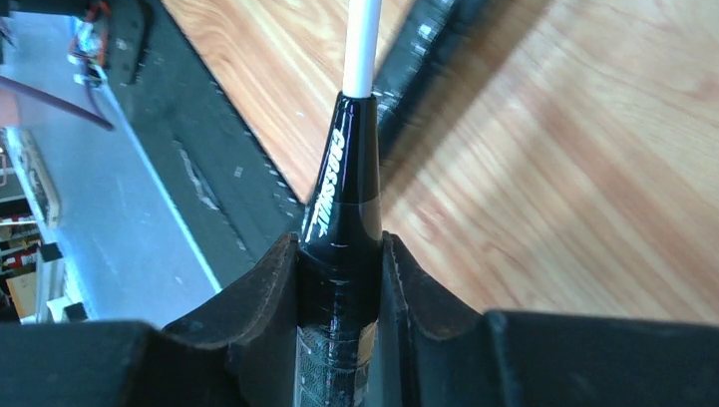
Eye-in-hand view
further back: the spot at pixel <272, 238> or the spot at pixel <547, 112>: the spot at pixel <272, 238>
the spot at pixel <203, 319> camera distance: 75 mm
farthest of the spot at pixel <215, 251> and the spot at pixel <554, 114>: the spot at pixel <215, 251>
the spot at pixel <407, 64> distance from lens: 150 mm
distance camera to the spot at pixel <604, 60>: 132 mm
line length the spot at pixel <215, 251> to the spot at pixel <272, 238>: 73 mm
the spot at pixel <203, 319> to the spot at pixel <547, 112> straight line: 127 mm
